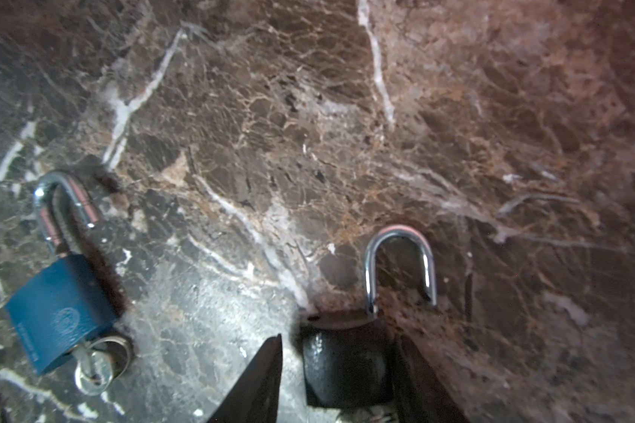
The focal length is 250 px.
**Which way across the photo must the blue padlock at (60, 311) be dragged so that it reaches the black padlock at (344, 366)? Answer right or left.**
right

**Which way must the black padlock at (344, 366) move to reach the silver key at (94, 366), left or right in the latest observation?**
left

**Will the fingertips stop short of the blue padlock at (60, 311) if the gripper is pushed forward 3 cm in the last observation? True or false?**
false

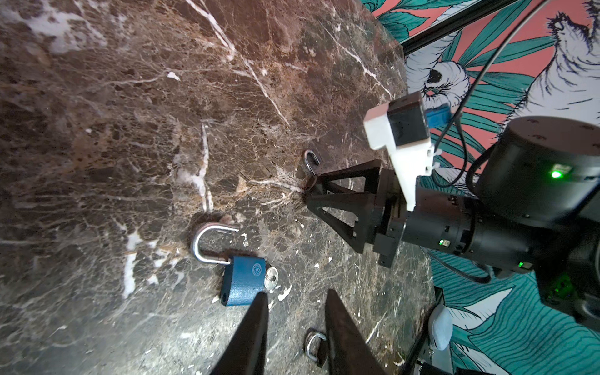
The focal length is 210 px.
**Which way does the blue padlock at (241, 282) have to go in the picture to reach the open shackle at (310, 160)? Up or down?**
up

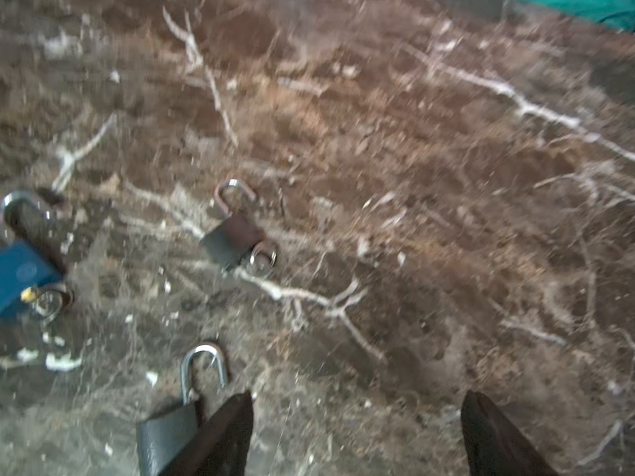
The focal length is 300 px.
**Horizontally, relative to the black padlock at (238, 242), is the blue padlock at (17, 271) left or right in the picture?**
left

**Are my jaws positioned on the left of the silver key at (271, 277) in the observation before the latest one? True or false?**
false

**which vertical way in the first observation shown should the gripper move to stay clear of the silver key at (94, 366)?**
up

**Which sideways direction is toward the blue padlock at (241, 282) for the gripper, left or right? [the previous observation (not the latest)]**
left

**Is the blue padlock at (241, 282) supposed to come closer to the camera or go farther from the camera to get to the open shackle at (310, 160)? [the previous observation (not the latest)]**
farther

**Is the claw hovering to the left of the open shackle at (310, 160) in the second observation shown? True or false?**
true

